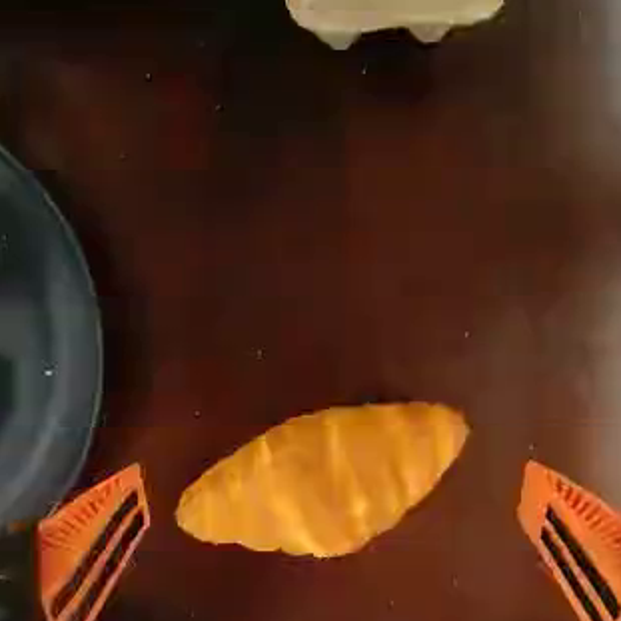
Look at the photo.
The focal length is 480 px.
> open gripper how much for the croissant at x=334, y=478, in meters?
0.063
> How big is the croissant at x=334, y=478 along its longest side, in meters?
0.119
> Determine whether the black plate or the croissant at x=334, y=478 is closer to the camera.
croissant
